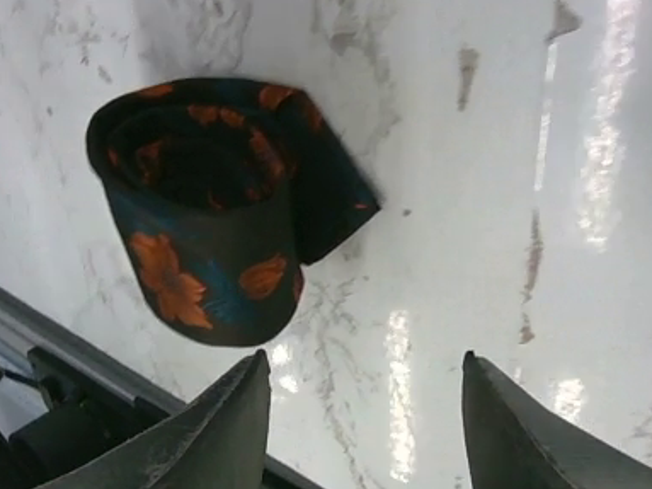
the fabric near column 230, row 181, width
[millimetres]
Close to 96 mm.
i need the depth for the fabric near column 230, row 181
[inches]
About 10.7 in from the camera.
